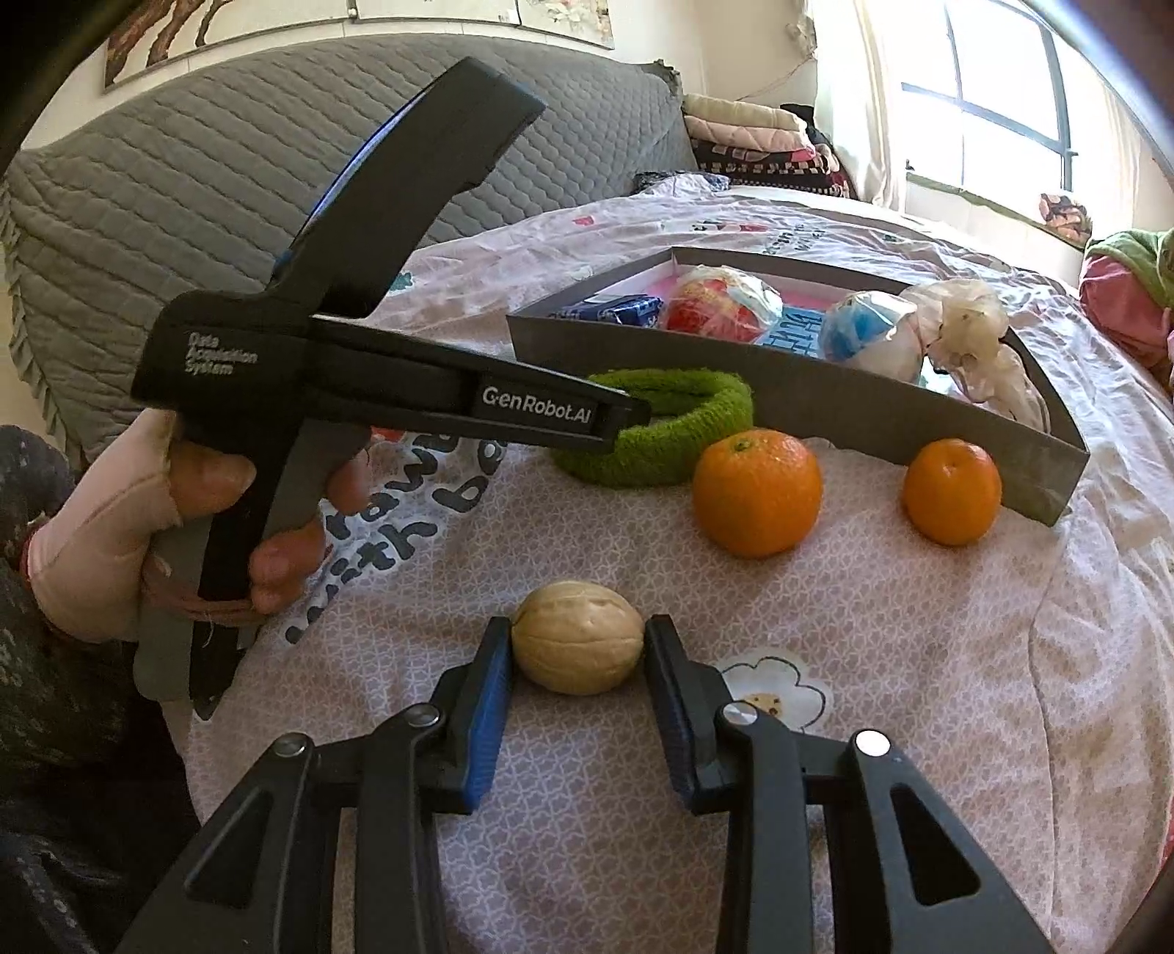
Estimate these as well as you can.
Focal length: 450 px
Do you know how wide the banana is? I can't see the banana here.
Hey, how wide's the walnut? It measures about 3.2cm.
